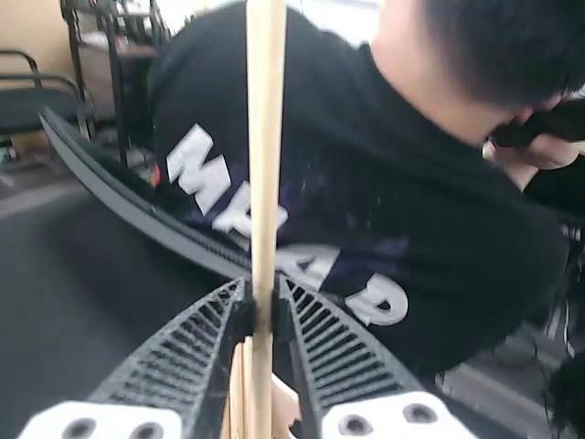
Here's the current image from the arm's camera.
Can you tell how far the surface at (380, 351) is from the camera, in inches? 3.7 in
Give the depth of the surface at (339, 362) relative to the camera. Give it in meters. 0.093 m
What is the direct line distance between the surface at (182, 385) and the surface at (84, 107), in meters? 1.596 m
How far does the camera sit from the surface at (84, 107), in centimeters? 146.4 cm
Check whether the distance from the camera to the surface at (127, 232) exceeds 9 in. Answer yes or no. Yes
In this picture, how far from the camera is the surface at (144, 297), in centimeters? 41.7 cm
